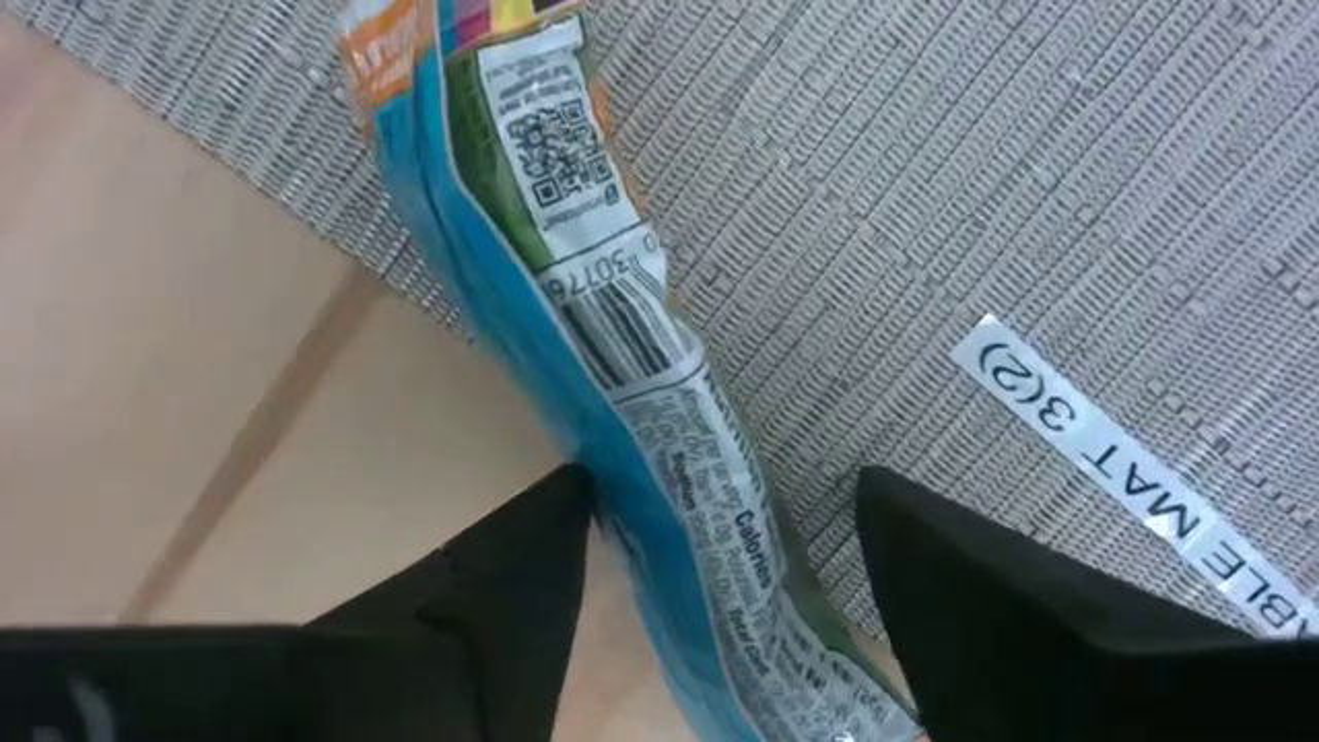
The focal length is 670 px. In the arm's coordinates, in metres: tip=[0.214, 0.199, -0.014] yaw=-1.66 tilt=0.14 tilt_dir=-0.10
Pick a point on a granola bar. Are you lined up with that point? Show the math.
Granola bar: pixel (658, 421)
Where the gripper would land: (727, 488)
Offset right in the picture ≈ -0.011 m
Offset up in the picture ≈ 0.017 m
Picture right, in the arm's axes = (cos(yaw), sin(yaw)) = (cos(-1.66), sin(-1.66)) = (-0.089, -0.996)
Picture up, in the arm's axes = (-sin(yaw), cos(yaw)) = (0.996, -0.089)
Move = offset right * picture right + offset up * picture up = -0.011 * (-0.089, -0.996) + 0.017 * (0.996, -0.089) = (0.018, 0.009) m
New position = tip + move = (0.214, 0.199) + (0.018, 0.009) = (0.232, 0.208) m
Distance to move = sqrt(0.018^2 + 0.009^2) = 0.02012 m
Lined up (within 0.02 m)? 0.02012 >= 0.02, so no
